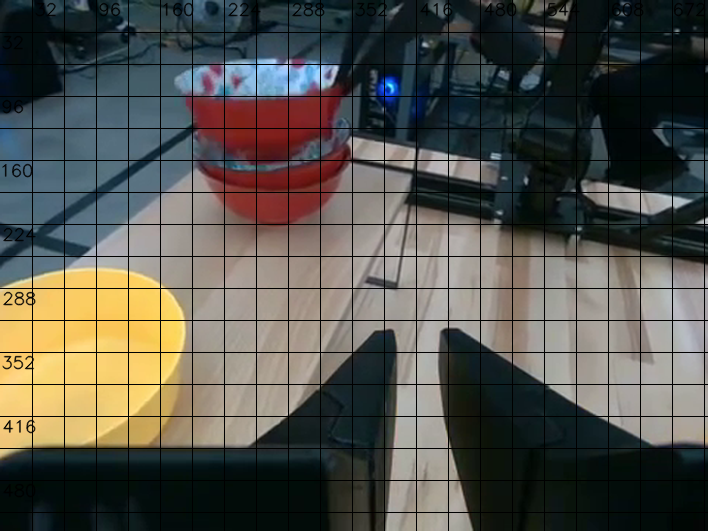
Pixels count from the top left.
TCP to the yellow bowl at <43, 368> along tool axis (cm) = 12.4
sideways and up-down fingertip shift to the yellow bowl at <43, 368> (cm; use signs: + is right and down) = -19.0, 8.1
